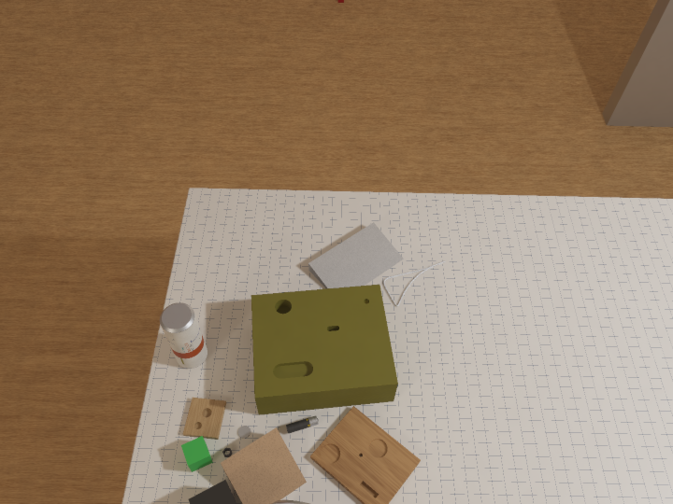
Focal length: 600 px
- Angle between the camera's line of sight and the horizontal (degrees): 54 deg
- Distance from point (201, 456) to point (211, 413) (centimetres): 8 centimetres
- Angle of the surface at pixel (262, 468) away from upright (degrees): 65 deg
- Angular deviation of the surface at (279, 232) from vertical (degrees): 90 deg
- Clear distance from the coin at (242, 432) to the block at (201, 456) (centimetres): 5 centimetres
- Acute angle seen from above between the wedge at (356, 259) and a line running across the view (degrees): 39 deg
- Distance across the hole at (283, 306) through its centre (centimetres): 3 centimetres
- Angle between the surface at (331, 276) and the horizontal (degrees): 14 deg
